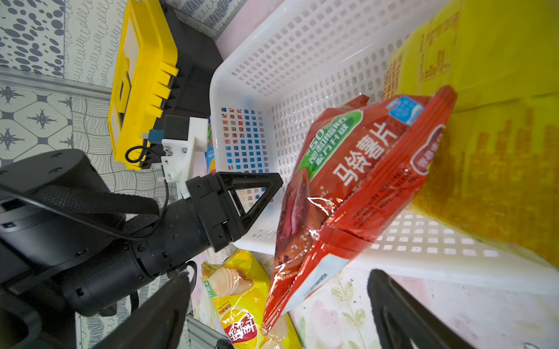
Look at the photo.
Would lifting the red bag at (x=369, y=148) straight up in the picture leave it on the right side of the image?

Yes.

If the red bag at (x=369, y=148) were shoved to the left across the picture, would it head toward the edge or the middle?

The middle.

